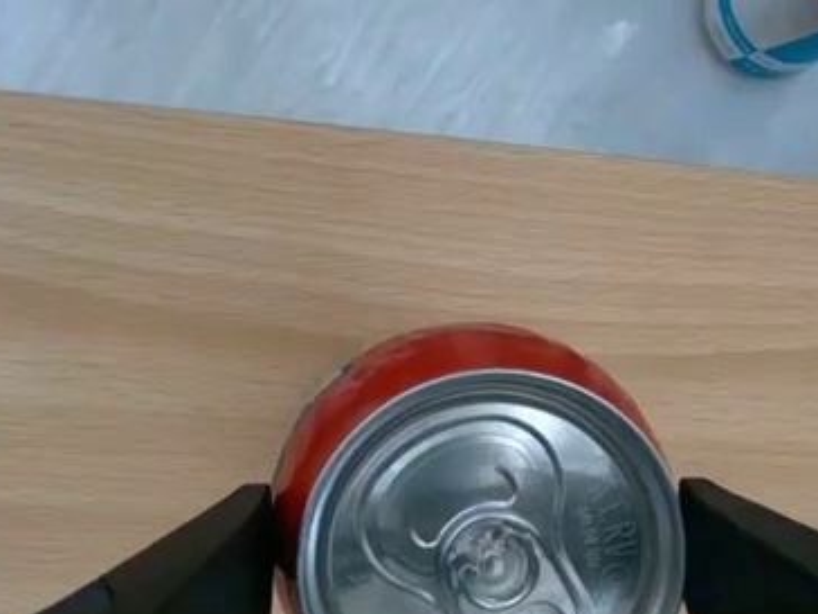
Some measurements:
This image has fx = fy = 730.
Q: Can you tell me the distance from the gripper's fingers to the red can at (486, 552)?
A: roughly 0.3 in
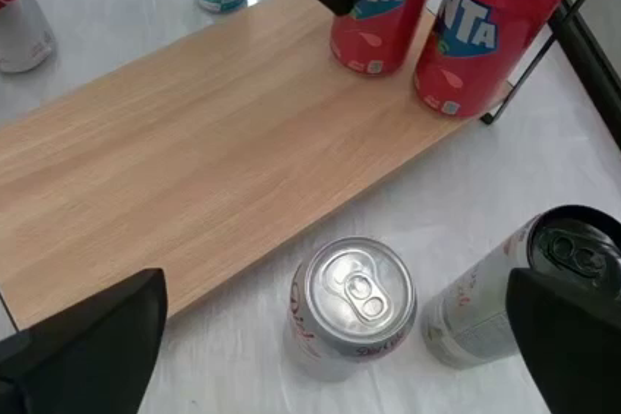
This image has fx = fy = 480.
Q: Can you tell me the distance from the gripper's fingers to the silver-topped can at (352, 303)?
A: roughly 4.9 in
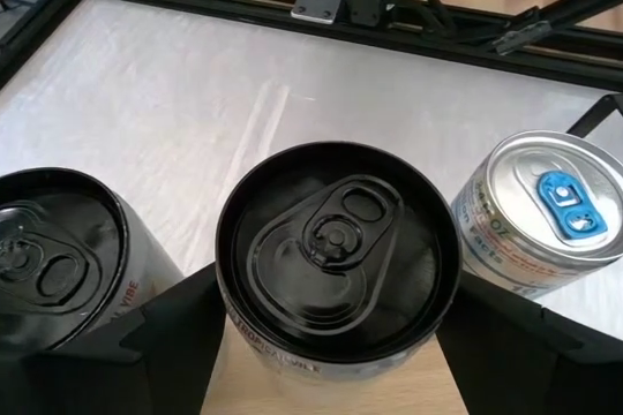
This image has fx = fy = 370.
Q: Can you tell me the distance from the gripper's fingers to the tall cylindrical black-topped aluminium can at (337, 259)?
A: roughly 1.0 in
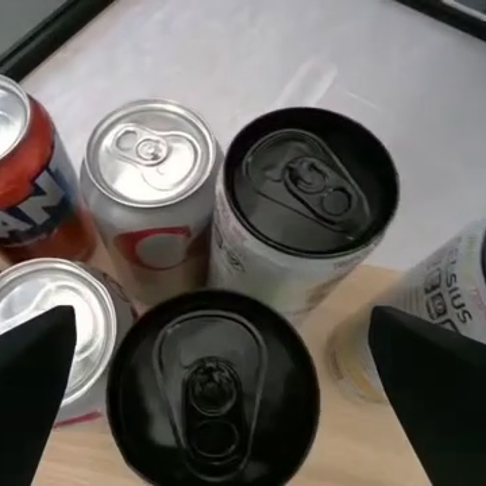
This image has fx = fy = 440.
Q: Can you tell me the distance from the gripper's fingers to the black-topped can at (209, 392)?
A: roughly 0.8 in
